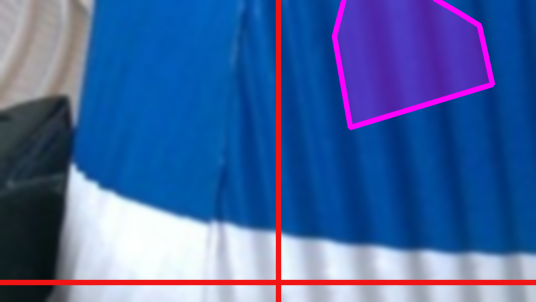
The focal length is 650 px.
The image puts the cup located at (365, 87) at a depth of 1.9 inches.
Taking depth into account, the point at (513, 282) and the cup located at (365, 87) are 0.8 inches apart.
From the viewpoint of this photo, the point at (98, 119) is 2.4 inches away.
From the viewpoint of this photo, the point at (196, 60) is 2.0 inches away.
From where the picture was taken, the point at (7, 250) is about 2.7 inches away.
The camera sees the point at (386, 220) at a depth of 1.9 inches.
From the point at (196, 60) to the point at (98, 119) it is 0.6 inches.
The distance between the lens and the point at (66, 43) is 7.5 inches.
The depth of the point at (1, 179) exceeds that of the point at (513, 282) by 0.8 inches.
